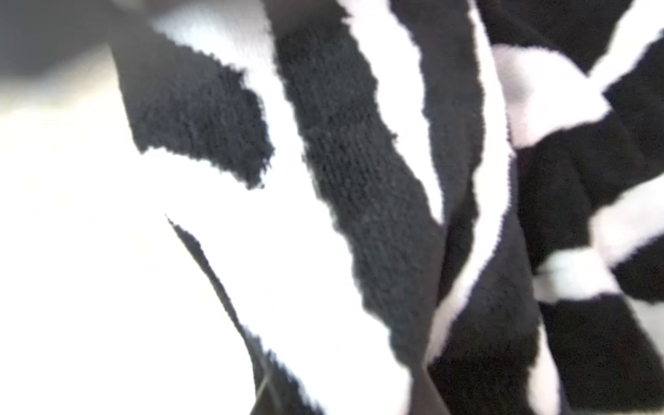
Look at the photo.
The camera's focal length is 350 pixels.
[request] What depth does the camera see the spot at column 471, row 342 at?
[reply] 0.098 m
[request] Measure the spot at column 113, row 259 to the spot at column 602, row 310, straight line.
[reply] 0.190 m
[request] Please tell me whether the spot at column 165, row 414 or the spot at column 602, row 310 is farther from the camera.
[reply] the spot at column 165, row 414
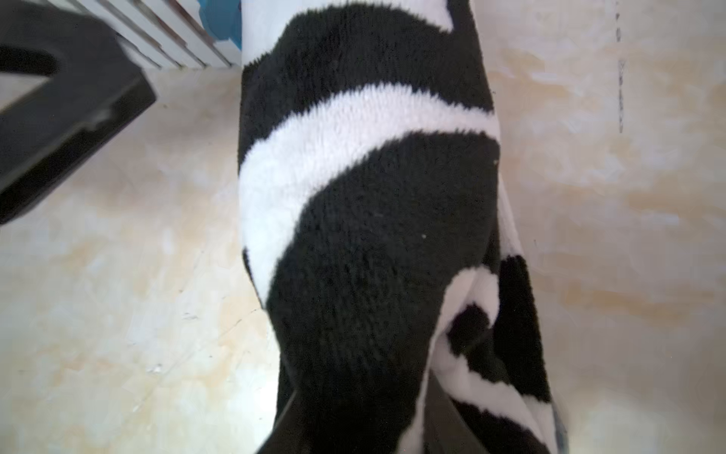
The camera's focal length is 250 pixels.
[request] What depth does the camera see the spot at column 353, row 99 at?
[reply] 0.071 m
[request] Measure the spot at column 105, row 377 to the spot at column 287, row 210, straight line.
[reply] 0.271 m
[request] Please tell me whether the spot at column 72, row 313 or the spot at column 287, row 210 is farther from the camera.
[reply] the spot at column 72, row 313
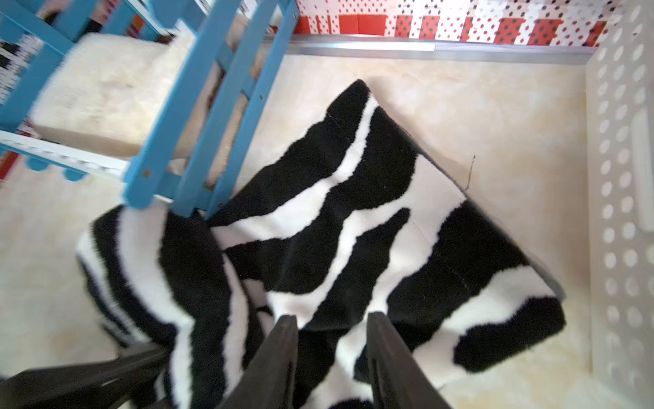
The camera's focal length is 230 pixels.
[request] What depth does the camera see the spot at column 381, row 198 at?
[reply] 0.219 m
[request] Measure the spot at column 285, row 271 to the spot at column 469, row 35, straight line.
[reply] 0.315 m
[request] Please tell me whether the spot at column 170, row 181 or the spot at column 236, row 392 is farther from the camera.
[reply] the spot at column 170, row 181
